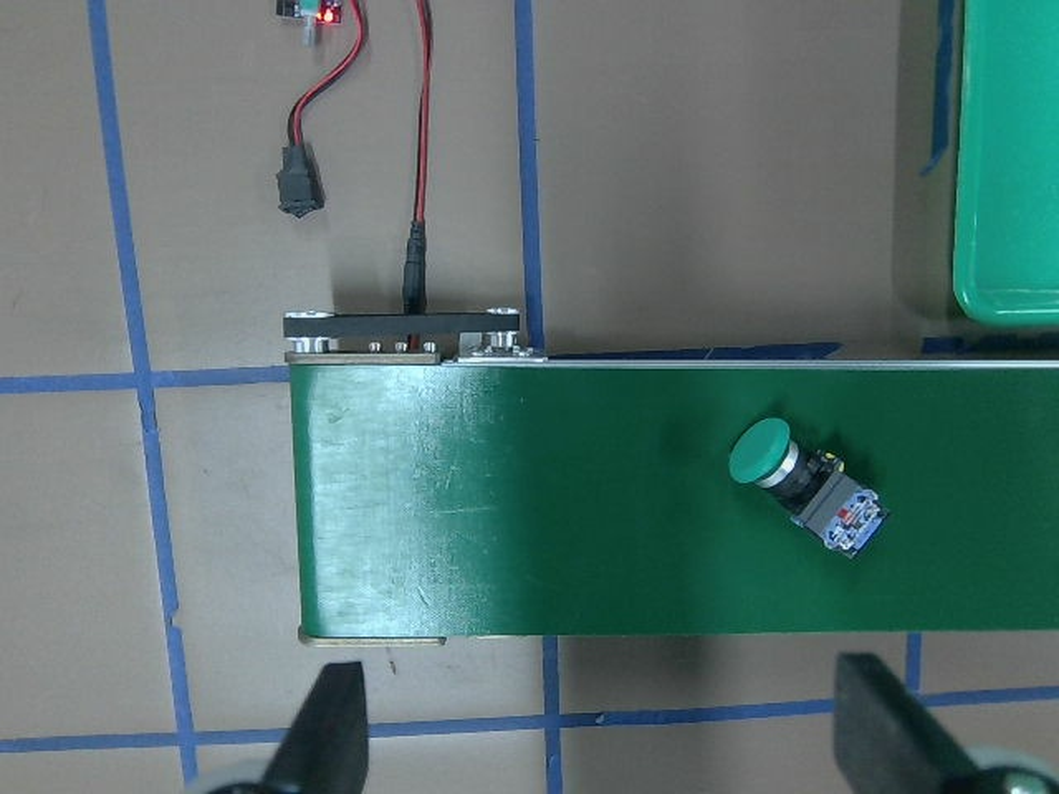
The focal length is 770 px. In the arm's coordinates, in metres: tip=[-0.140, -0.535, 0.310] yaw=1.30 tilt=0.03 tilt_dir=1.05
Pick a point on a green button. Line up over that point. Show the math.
Green button: pixel (758, 450)
Spot straight below the gripper: (546, 452)
Error right in the image ≈ 0.111 m
Error up in the image ≈ 0.000 m
Image right, in the arm's axes = (cos(yaw), sin(yaw)) = (cos(1.30), sin(1.30)) = (0.267, 0.964)
Image up, in the arm's axes = (-sin(yaw), cos(yaw)) = (-0.964, 0.267)
Move = error right × image right + error up × image up = 0.111 × (0.267, 0.964) + 0.000 × (-0.964, 0.267) = (0.030, 0.107) m
Goal = tip + move = (-0.140, -0.535) + (0.030, 0.107) = (-0.110, -0.428) m
Distance to move = √(0.030² + 0.107²) = 0.111 m
Lined up before moving (within 0.02 m)? 0.111 ≥ 0.02, so no
